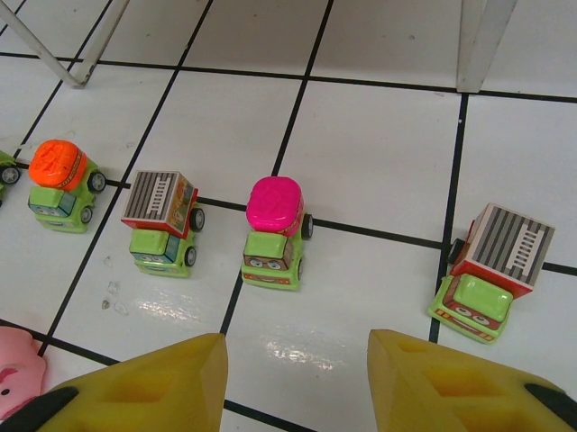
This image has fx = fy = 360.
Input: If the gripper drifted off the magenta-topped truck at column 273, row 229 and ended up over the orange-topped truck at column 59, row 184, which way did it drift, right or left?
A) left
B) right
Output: A) left
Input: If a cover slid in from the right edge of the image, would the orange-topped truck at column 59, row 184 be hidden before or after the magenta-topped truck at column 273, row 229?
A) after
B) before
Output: A) after
